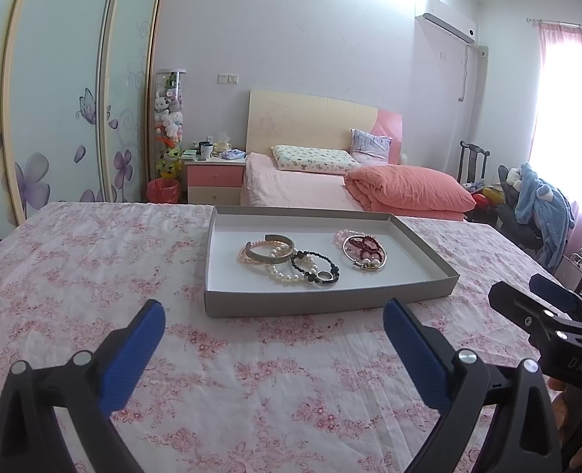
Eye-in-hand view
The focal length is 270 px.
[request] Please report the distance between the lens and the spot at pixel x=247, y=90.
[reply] 1.98 m.
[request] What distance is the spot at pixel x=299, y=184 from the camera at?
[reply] 1.64 m.
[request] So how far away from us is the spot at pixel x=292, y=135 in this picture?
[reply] 2.17 m.
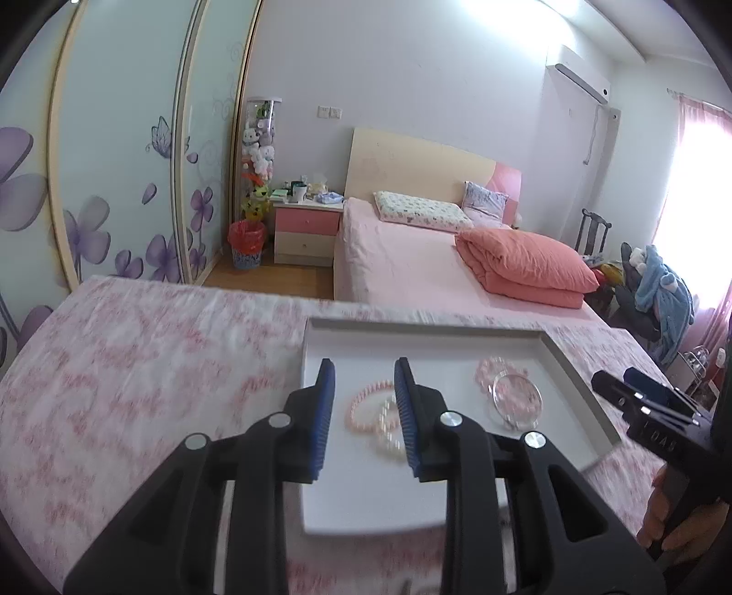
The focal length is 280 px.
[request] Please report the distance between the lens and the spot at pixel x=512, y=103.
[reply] 1.72 m.
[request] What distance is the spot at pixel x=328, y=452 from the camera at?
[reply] 0.20 m.
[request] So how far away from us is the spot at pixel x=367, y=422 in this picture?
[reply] 0.23 m.
